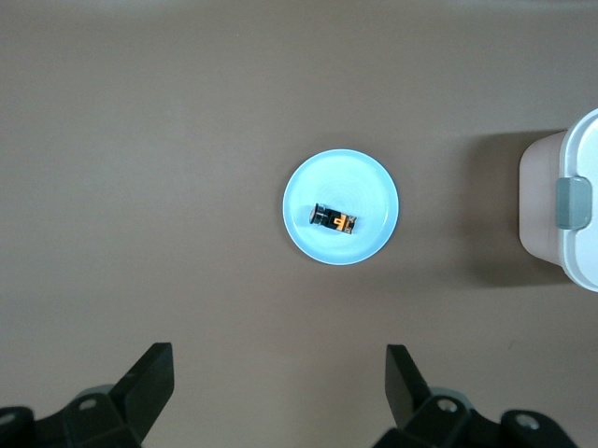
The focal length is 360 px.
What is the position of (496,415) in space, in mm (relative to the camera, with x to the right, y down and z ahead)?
(346, 335, 638)

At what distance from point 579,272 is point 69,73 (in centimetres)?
79.6

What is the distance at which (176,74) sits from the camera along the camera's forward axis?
1.894ft

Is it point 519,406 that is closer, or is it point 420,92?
point 420,92

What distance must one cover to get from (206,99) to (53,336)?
0.48 metres

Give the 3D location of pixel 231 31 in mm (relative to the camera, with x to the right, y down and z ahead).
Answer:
(-112, -313, 572)

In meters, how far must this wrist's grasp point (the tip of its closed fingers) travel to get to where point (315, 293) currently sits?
0.45

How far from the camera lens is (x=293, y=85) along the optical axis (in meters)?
0.58

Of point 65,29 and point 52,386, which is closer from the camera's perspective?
point 65,29

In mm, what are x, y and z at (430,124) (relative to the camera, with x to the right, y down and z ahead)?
(209, -169, 588)

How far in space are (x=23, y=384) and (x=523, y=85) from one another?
98.4 centimetres

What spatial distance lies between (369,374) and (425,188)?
0.34m

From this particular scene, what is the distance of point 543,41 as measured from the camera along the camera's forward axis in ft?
1.89

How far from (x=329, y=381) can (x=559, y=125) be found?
0.58m

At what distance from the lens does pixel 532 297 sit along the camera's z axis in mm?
618

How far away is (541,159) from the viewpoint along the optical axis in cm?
51.9

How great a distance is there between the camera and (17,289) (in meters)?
0.61

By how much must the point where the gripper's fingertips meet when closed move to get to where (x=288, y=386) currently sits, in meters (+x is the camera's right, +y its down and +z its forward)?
(-0.014, 0.215, 0.465)

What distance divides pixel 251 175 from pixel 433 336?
41.4 centimetres

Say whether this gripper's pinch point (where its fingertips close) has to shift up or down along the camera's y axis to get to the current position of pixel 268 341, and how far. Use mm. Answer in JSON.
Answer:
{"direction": "down", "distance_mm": 132}

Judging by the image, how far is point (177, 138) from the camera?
0.59 meters

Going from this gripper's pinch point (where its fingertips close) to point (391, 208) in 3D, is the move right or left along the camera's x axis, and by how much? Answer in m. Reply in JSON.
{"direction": "right", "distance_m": 0.155}

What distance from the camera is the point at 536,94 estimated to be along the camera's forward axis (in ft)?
1.92

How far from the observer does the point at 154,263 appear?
23.88 inches

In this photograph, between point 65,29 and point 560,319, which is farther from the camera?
point 560,319
